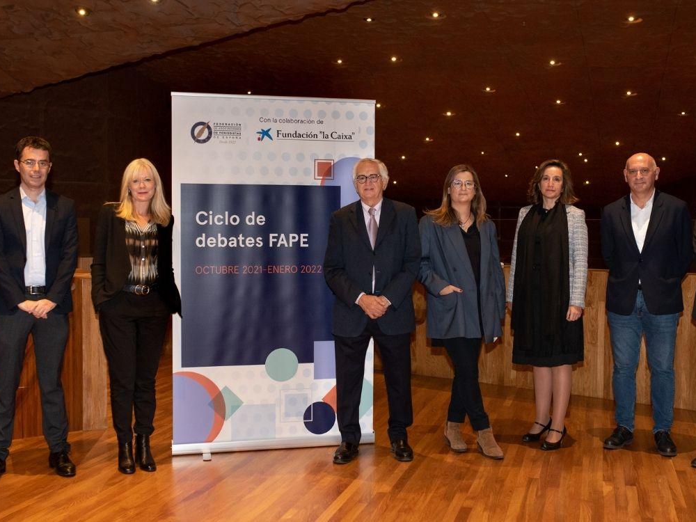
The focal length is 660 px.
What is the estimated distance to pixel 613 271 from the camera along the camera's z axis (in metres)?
4.13

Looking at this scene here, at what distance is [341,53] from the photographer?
29.3 feet

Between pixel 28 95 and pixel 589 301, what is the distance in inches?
273

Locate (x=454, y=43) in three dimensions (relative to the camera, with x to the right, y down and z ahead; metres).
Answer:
(1.33, -2.73, 8.26)

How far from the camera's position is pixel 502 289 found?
4.08 m

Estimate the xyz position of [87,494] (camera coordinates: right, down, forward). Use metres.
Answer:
(-1.33, 1.19, 3.43)

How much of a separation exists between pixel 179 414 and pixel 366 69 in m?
6.84

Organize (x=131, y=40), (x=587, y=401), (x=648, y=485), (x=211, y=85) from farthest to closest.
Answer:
1. (x=211, y=85)
2. (x=131, y=40)
3. (x=587, y=401)
4. (x=648, y=485)

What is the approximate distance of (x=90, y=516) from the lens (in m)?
3.14

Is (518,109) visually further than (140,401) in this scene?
Yes

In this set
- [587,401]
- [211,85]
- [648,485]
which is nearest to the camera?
[648,485]

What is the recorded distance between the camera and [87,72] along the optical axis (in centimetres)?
742

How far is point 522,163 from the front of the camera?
54.1 feet

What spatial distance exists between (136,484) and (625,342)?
9.86 feet

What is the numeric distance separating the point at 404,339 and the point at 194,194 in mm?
1533

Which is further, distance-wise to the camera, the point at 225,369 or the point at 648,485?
the point at 225,369

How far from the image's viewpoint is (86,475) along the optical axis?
147 inches

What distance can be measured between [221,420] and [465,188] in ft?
6.76

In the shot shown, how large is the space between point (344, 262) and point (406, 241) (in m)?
0.39

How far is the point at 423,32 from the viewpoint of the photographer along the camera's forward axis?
25.8ft

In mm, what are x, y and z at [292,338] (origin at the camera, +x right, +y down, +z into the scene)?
(-347, 488, 4178)

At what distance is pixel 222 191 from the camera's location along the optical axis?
13.3 ft

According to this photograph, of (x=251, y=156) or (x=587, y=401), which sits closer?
(x=251, y=156)
